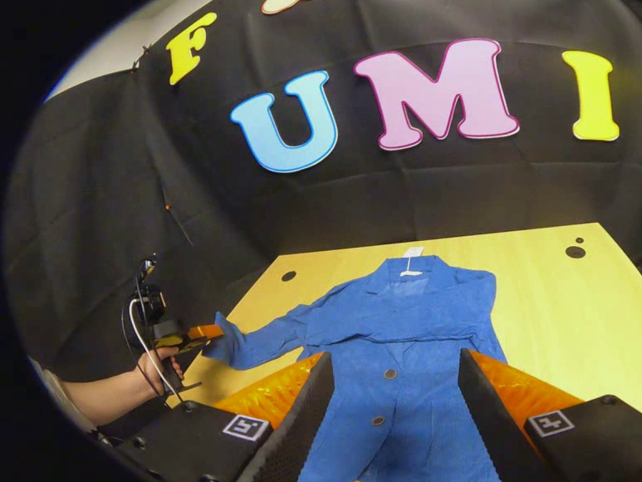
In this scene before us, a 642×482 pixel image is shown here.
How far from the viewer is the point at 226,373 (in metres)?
0.54

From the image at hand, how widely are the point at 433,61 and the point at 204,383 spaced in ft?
3.33

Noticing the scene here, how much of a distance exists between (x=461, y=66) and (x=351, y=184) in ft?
1.54

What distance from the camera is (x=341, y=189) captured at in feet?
2.52

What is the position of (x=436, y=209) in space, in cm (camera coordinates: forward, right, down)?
(69.1, 31.8, -10.3)

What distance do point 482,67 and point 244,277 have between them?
1056 mm

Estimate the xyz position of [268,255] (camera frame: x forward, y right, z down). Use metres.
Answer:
(1.091, -0.219, 0.065)

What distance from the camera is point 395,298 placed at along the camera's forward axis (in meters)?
0.57

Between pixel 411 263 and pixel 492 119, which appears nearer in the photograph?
pixel 492 119

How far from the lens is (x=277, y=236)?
39.33 inches

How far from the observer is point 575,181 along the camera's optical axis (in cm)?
44.3

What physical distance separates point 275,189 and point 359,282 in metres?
0.44

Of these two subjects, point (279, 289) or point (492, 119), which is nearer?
point (492, 119)

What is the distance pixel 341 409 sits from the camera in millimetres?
342

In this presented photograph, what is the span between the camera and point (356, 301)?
24.35 inches

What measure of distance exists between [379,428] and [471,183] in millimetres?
655

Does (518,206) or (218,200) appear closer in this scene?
(518,206)

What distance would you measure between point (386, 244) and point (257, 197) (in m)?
0.48

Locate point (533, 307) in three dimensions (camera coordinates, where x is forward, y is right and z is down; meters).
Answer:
(0.369, 0.391, 0.142)

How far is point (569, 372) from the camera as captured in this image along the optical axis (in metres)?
0.21

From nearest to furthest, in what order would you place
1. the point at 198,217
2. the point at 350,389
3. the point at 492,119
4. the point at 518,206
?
the point at 350,389 → the point at 492,119 → the point at 518,206 → the point at 198,217

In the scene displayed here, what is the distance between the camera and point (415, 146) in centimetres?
60.1

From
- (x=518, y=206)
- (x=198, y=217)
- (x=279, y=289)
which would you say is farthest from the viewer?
(x=198, y=217)
